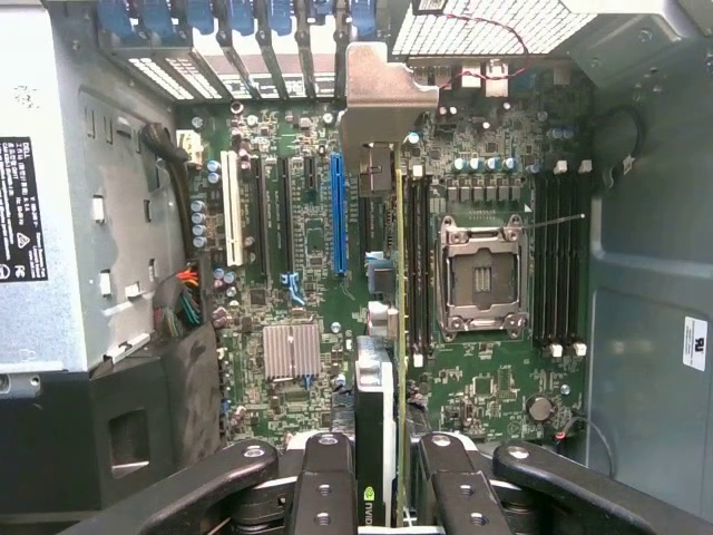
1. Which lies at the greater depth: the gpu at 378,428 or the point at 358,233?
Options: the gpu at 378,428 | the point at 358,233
the point at 358,233
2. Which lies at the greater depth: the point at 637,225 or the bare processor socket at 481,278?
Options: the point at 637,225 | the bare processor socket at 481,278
the bare processor socket at 481,278
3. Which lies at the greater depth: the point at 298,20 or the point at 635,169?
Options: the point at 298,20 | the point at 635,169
the point at 635,169
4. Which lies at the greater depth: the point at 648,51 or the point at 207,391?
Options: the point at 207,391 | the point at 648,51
the point at 207,391
